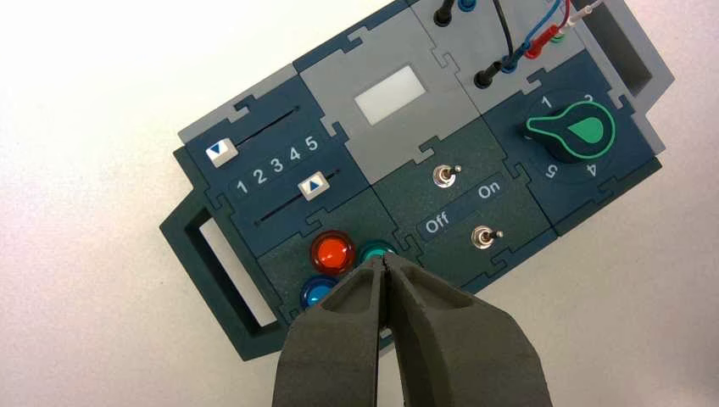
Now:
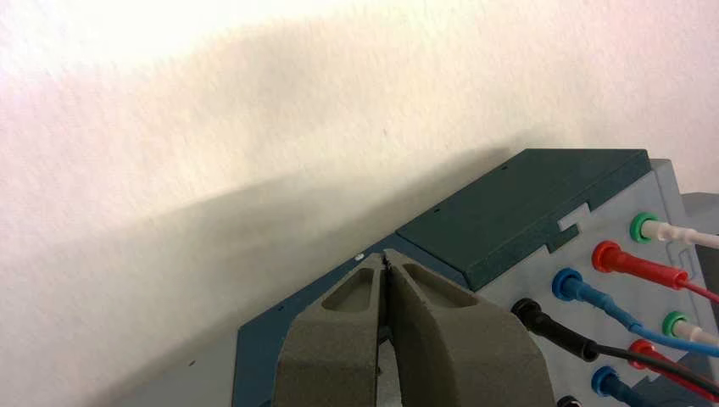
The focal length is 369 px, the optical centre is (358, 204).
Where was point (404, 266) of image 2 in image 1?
on the gripper
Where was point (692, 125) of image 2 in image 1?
[694, 72]
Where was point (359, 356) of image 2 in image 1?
on the gripper
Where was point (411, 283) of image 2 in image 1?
on the gripper
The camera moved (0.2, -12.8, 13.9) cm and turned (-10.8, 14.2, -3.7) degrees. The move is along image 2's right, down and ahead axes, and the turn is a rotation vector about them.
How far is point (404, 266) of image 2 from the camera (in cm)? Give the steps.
In image 1: it moves with the camera, so can't triangulate
Depth by eye ≈ 11.9 cm
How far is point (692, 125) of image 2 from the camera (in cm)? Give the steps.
In image 1: (694, 72)
Lens distortion: small
Corrected for the turn = (694, 72) rotated by (10.8, -14.2, 3.7) degrees = (581, 36)
Parallax in x = 581 - 692 = -111 px
Pixels from centre = 581 - 358 = 223 px
Depth = (focal length · move right - pixels from centre · move ahead) / parallax = (369 · 0.2 - 223 · 13.9) / (-111) = (73.8 - 3099.7) / (-111) = -3025.9 / (-111) = 27.3 cm
